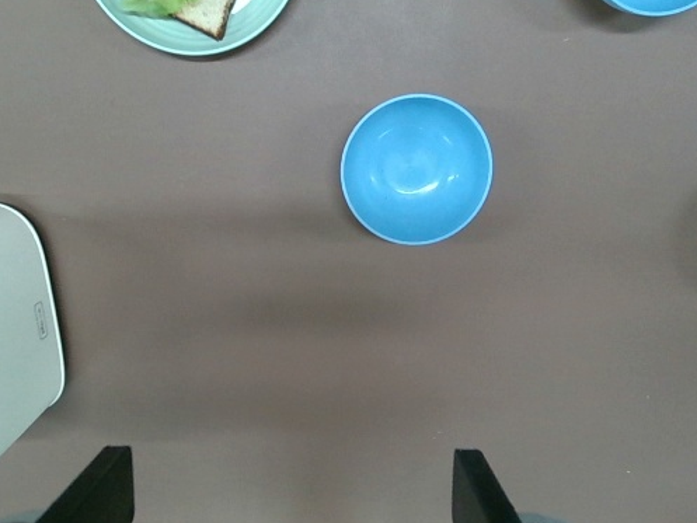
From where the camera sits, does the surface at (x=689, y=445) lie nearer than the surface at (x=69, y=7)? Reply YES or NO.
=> NO
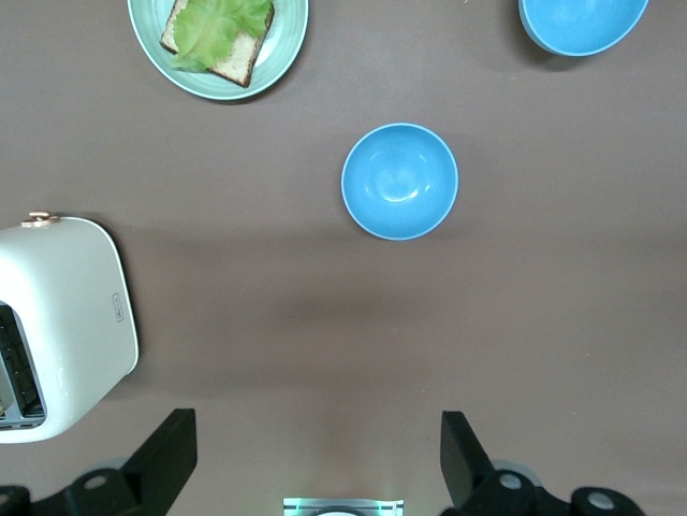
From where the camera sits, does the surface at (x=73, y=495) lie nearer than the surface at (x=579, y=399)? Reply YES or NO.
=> YES
